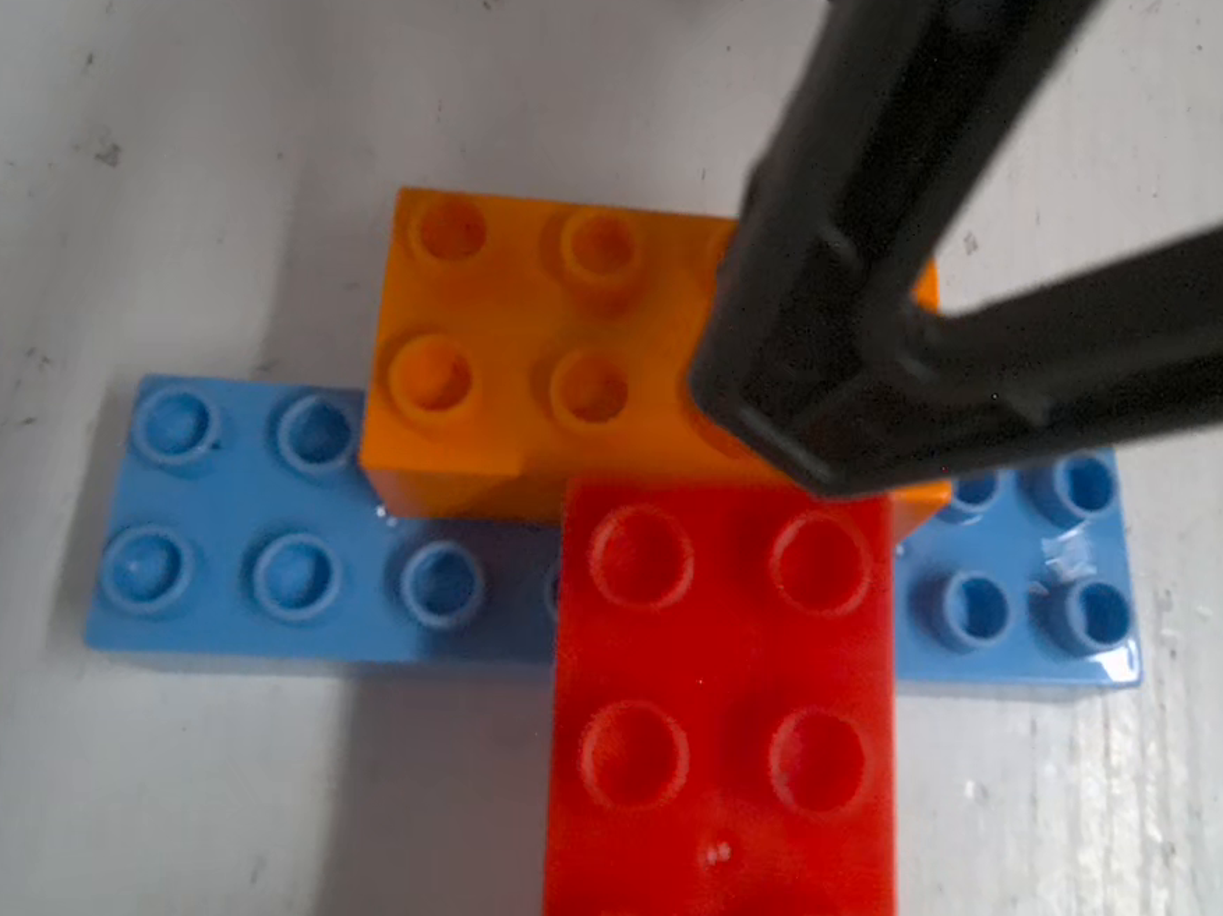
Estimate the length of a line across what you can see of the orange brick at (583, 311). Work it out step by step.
Physical span ≈ 2.8 cm
Endpoints: (568, 482), (593, 209)
Apparent span = √((593 − 568)² + (482 − 209)²) = 274 px
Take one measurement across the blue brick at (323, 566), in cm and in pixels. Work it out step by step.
Physical span ≈ 2.9 cm
Endpoints: (318, 661), (333, 391)
Apparent span = √((333 − 318)² + (661 − 391)²) = 270 px
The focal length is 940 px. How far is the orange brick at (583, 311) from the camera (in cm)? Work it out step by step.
Depth = focal length × physical span / apparent span = 940 × 2.8 / 274 = 9.6 cm
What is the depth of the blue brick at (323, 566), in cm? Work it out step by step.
Depth = focal length × physical span / apparent span = 940 × 2.9 / 270 = 10.1 cm
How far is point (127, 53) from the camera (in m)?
0.149
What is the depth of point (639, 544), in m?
0.091
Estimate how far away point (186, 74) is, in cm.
15.0
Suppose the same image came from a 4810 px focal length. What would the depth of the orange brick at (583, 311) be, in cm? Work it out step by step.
Depth = focal length × physical span / apparent span = 4810 × 2.8 / 274 = 49.2 cm
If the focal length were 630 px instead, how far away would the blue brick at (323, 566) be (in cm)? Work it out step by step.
Depth = focal length × physical span / apparent span = 630 × 2.9 / 270 = 6.8 cm
